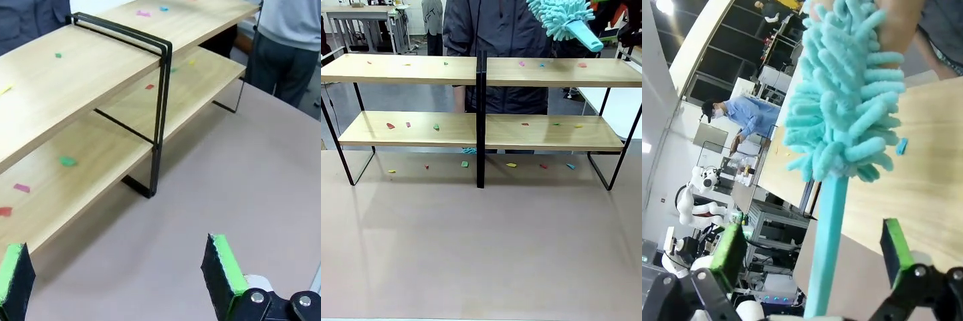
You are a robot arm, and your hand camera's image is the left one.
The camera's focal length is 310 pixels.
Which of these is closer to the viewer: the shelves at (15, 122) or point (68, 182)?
the shelves at (15, 122)
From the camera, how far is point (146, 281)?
~54.9 centimetres
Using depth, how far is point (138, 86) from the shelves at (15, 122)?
~40.8 centimetres
